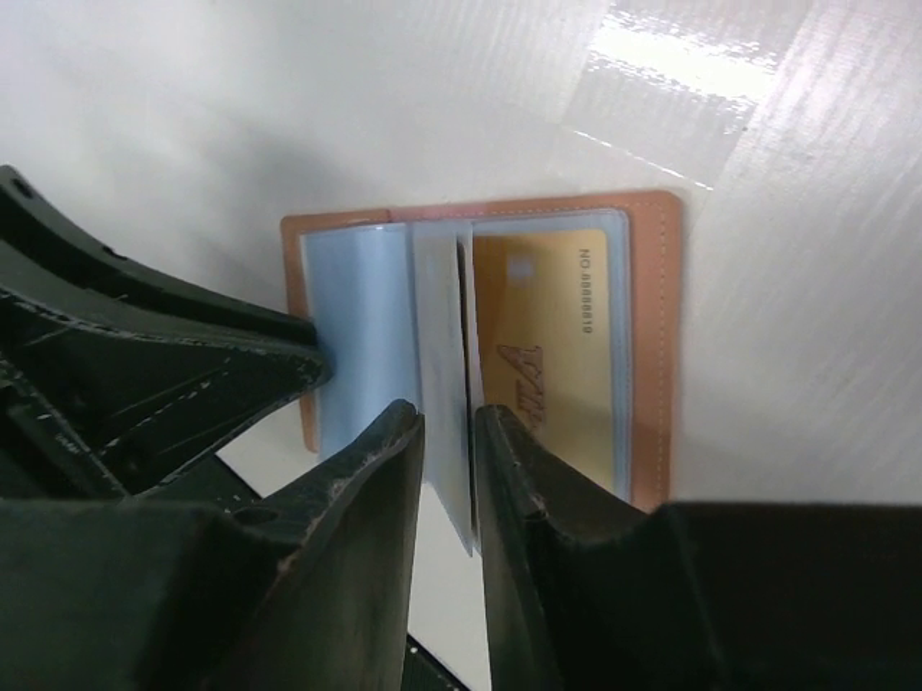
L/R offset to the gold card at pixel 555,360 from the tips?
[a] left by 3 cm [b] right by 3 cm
b
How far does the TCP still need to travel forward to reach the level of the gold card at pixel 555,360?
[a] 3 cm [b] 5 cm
a
